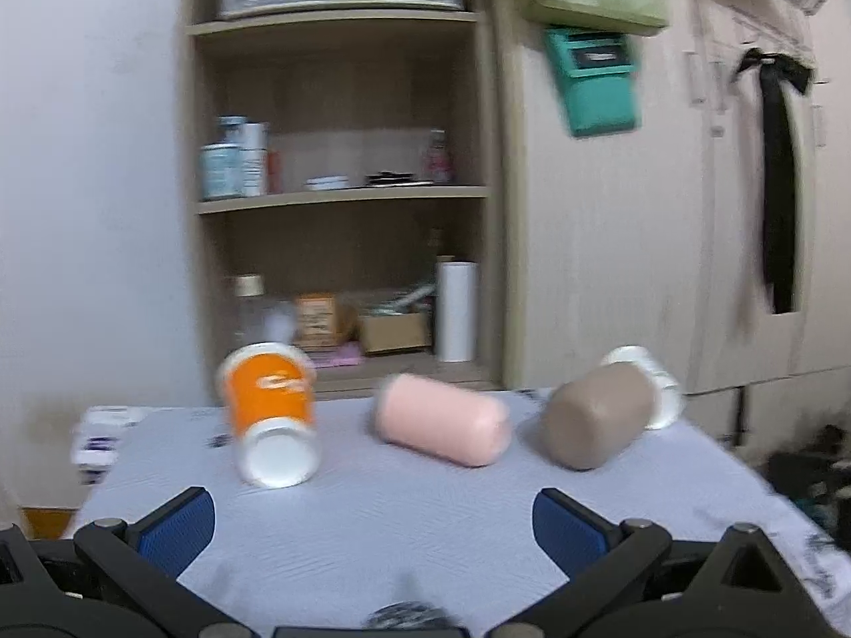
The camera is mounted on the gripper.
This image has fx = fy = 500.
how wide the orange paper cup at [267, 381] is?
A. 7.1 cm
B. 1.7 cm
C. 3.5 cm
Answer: A
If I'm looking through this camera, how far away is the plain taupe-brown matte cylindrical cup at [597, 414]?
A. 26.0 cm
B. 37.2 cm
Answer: B
